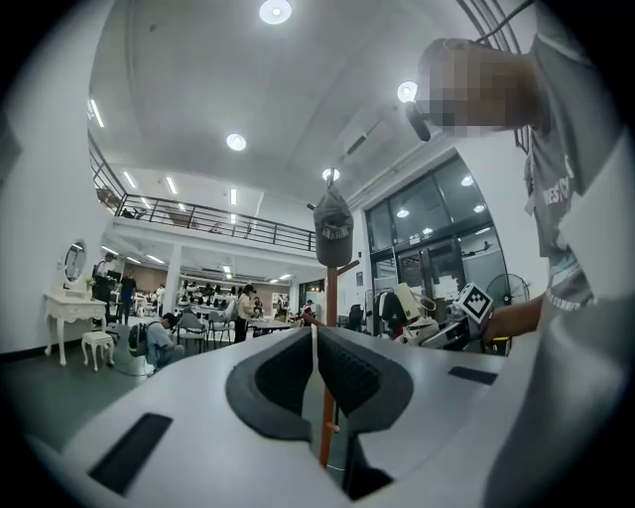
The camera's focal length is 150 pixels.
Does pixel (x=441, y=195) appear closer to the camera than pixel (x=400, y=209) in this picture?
Yes.
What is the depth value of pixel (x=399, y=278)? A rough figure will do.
Around 3.4 m.
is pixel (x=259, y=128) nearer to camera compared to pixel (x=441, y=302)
No.
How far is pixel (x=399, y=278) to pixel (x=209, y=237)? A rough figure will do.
Around 4.8 m.
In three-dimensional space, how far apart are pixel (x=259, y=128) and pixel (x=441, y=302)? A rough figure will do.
Around 6.0 m.
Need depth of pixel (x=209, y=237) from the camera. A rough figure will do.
Around 3.2 m.
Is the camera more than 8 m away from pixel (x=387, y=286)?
No.
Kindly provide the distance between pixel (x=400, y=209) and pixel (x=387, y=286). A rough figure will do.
Around 2.2 m.
